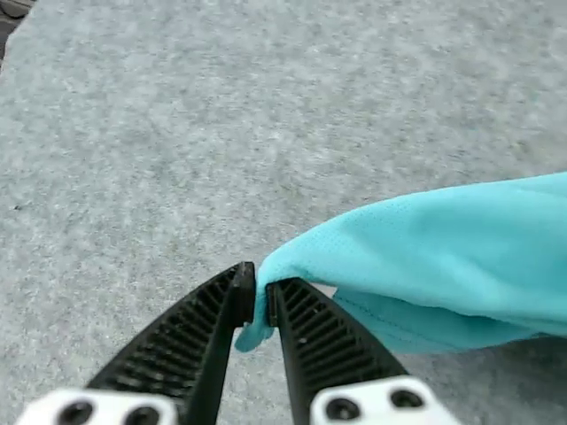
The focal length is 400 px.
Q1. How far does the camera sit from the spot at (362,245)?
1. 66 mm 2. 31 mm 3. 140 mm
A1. 3

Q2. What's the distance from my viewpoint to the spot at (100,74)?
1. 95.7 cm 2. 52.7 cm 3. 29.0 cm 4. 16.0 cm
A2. 3

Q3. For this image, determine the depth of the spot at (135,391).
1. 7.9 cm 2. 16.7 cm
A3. 1

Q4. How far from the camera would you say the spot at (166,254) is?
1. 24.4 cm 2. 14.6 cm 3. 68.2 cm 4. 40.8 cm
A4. 1

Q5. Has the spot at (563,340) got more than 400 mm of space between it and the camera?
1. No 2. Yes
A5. 1

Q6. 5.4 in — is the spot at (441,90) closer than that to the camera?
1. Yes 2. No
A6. 2

